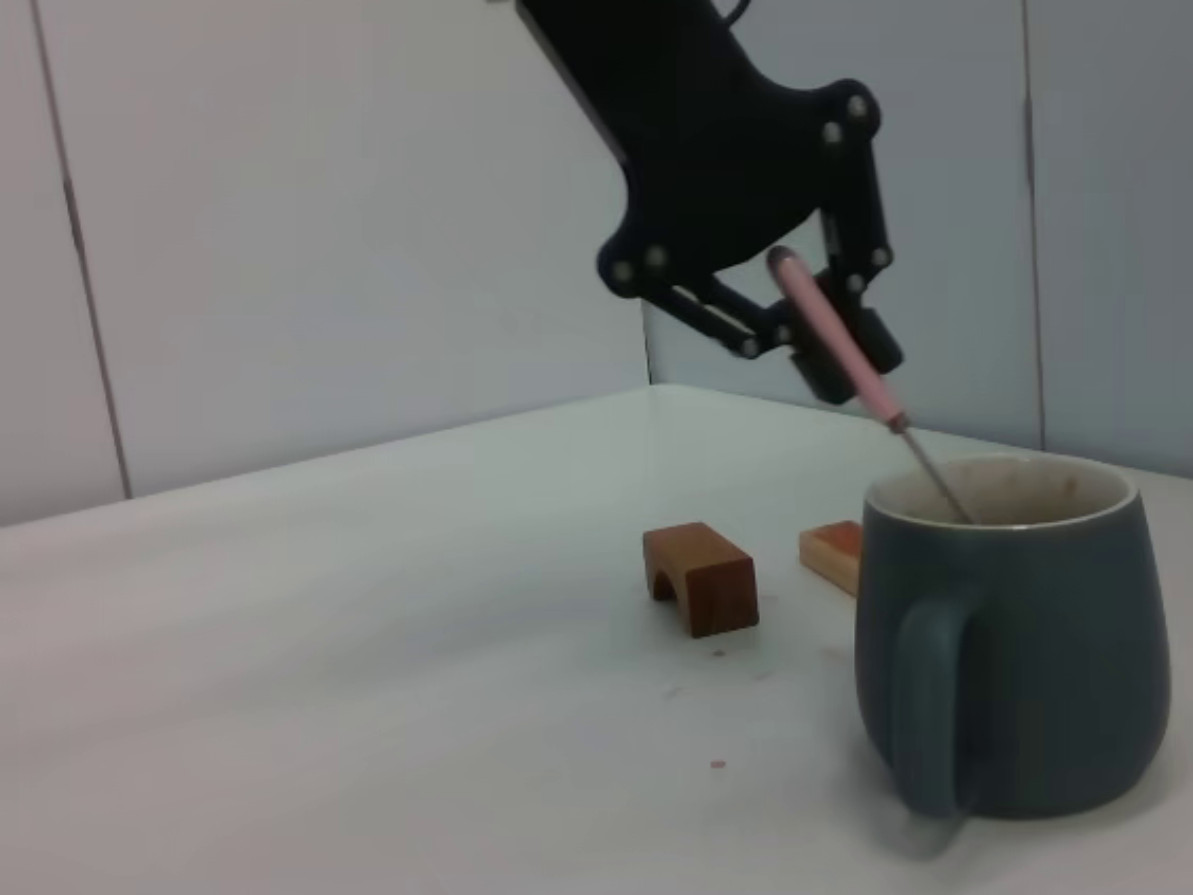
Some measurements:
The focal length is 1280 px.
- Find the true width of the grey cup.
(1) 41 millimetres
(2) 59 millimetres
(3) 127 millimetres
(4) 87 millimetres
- 4
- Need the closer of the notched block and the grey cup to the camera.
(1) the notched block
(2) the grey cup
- 2
